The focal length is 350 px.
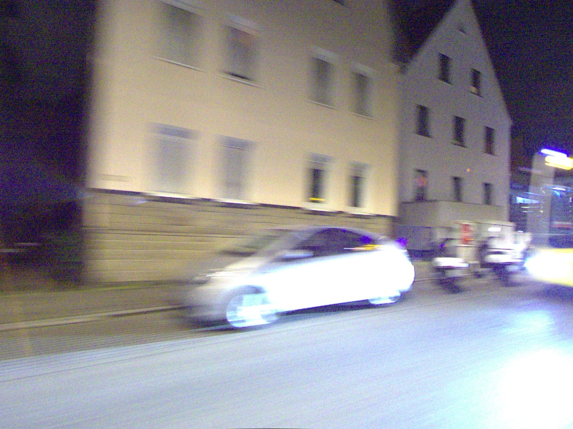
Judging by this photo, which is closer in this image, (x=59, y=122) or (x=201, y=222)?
(x=201, y=222)

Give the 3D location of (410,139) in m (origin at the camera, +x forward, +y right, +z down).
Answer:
(16.93, 5.85, -3.42)

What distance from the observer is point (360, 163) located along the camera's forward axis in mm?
11896

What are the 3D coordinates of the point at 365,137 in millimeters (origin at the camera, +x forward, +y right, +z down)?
(11672, 2572, -2436)

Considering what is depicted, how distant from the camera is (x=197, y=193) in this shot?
8.49 metres

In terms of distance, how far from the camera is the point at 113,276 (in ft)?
24.6

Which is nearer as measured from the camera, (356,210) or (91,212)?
(91,212)

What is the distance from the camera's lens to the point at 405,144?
55.0 ft

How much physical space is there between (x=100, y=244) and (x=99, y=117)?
2682mm

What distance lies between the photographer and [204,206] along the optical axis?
8691 mm

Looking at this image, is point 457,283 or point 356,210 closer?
point 457,283

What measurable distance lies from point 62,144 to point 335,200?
19.9 meters

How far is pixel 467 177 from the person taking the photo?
63.7 ft

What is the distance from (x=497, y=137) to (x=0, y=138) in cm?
2564

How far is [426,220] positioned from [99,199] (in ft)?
41.6

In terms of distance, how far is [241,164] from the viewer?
9454 millimetres

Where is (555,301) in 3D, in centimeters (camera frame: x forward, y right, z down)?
(714, 527, 164)

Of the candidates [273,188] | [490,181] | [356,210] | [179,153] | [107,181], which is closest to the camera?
[107,181]

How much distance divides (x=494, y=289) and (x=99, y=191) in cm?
902

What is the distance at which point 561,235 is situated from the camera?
25.3 feet

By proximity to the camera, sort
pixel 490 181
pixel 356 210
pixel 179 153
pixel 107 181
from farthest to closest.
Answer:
pixel 490 181
pixel 356 210
pixel 179 153
pixel 107 181

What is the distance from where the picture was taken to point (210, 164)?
8.70 meters

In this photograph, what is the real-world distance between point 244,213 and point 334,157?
3.47m
